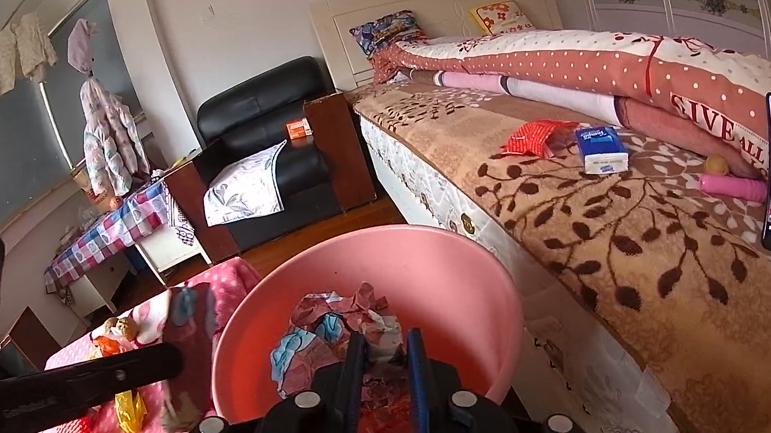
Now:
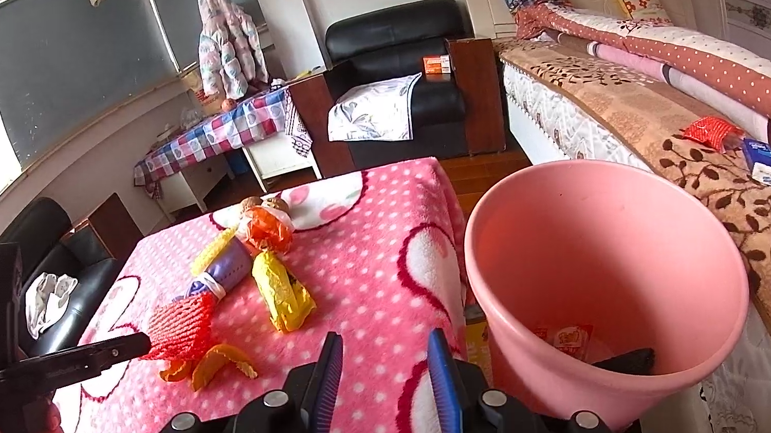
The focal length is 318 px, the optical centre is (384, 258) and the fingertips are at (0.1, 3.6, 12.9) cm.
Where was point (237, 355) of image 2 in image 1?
out of view
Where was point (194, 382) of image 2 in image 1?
out of view
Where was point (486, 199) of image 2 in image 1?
[240, 306]
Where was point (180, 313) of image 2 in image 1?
[69, 425]
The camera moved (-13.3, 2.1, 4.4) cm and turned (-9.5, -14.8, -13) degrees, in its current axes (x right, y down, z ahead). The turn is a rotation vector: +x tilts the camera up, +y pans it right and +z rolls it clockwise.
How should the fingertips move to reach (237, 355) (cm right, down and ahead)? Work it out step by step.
Same point in image 1: out of view, so can't triangulate
Depth by eye: about 20.4 cm
Right of the camera: about -10.6 cm
Down from the camera: about 7.0 cm
Offset = (right, down, depth) - fingertips = (-10.6, 7.0, 20.4) - (0.1, 3.6, 12.9) = (-10.7, 3.4, 7.5) cm
Between the fingers? no
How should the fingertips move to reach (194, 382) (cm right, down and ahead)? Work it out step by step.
Same point in image 1: out of view, so can't triangulate
Depth by eye: about 20.0 cm
Right of the camera: about -14.8 cm
Down from the camera: about 9.7 cm
Offset = (right, down, depth) - fingertips = (-14.8, 9.7, 20.0) - (0.1, 3.6, 12.9) = (-14.9, 6.1, 7.1) cm
Between the fingers? no
